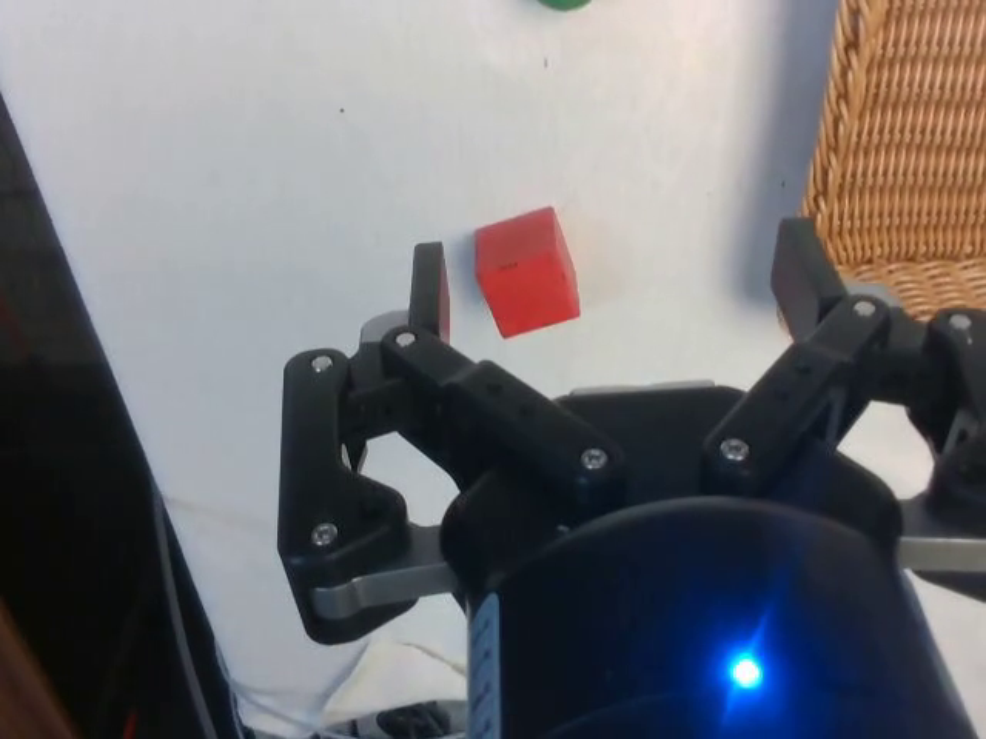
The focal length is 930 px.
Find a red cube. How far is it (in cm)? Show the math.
Position in the image: (529, 273)
Edge pixels: (508, 220), (542, 327)
Span in the image = √((542 - 508)² + (327 - 220)²) = 112 px
Physical span ≈ 6.7 cm
Depth = focal length × physical span / span in the image = 930 × 6.7 / 112 = 55.6 cm
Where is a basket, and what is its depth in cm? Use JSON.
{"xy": [900, 170], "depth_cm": 52.0}
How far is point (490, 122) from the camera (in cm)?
51.9
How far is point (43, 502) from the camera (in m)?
1.501
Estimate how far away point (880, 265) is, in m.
0.560
